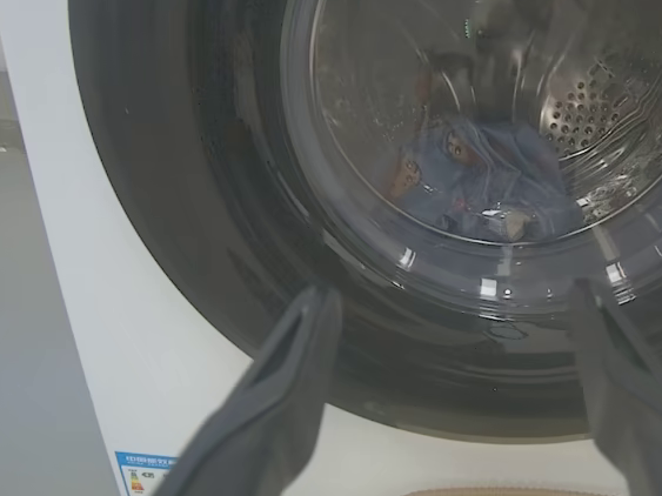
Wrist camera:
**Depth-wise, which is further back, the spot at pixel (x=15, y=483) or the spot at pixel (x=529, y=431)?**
Of the two, the spot at pixel (x=15, y=483) and the spot at pixel (x=529, y=431), the farther is the spot at pixel (x=15, y=483).

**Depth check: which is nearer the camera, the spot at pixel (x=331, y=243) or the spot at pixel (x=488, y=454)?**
For the spot at pixel (x=331, y=243) versus the spot at pixel (x=488, y=454), closer to the camera is the spot at pixel (x=331, y=243).

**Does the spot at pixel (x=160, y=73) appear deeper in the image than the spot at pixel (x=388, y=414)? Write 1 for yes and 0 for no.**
0

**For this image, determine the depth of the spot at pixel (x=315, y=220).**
The z-distance from the camera to the spot at pixel (x=315, y=220) is 37 cm.

